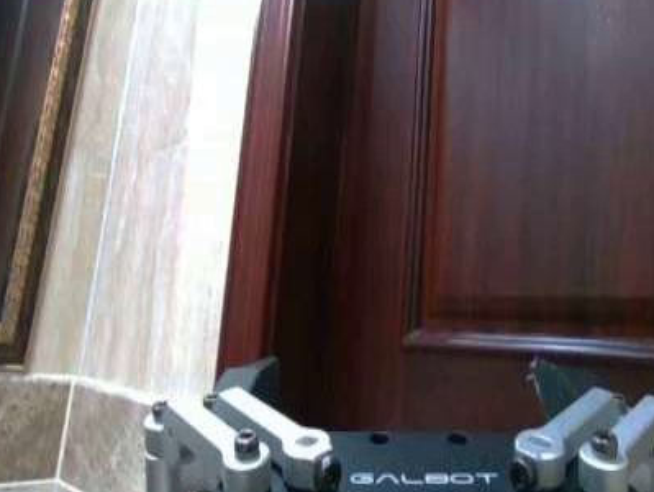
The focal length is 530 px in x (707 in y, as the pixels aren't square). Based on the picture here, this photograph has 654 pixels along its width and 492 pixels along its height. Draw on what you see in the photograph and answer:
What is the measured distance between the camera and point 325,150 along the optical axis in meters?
0.673

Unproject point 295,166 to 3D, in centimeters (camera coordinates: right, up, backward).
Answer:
(-3.6, 7.2, -63.8)

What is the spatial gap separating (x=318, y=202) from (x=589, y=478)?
21.87 inches

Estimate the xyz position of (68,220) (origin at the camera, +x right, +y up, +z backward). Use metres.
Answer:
(-0.402, 0.032, -0.872)

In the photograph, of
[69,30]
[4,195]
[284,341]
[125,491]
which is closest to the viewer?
[284,341]

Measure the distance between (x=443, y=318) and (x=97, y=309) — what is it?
57.6 cm

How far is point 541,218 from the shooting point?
0.508 meters

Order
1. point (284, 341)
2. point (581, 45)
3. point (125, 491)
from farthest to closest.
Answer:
point (125, 491), point (284, 341), point (581, 45)

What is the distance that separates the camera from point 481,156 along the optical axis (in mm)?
565

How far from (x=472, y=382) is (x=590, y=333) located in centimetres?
12.1

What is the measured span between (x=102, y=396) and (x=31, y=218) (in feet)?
0.710

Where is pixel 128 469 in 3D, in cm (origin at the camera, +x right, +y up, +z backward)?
(-25.2, -21.4, -72.5)

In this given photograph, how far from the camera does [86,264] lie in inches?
35.52

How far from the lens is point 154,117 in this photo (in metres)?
0.886

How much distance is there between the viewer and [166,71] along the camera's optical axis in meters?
0.891

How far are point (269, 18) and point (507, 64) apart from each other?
0.299m

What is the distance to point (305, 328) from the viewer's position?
63.9 centimetres

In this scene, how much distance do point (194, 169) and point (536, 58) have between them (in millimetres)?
486

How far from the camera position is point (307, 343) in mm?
639

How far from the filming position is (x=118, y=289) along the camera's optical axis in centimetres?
85.2

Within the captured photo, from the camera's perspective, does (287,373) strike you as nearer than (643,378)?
No

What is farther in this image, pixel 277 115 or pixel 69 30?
pixel 69 30

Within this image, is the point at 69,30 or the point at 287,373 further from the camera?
the point at 69,30
